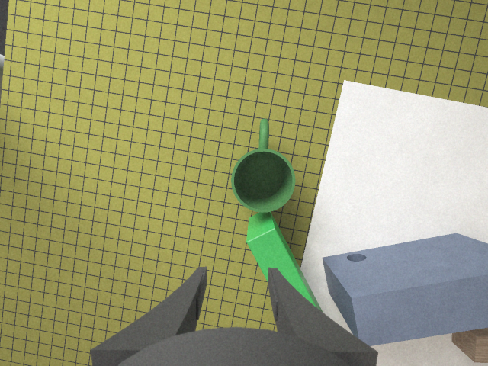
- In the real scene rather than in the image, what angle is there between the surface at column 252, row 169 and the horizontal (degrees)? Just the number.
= 0
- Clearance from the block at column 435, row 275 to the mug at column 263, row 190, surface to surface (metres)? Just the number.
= 0.109
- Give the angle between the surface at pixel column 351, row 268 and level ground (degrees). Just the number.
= 90
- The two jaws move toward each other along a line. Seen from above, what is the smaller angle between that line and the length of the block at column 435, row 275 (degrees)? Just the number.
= 13
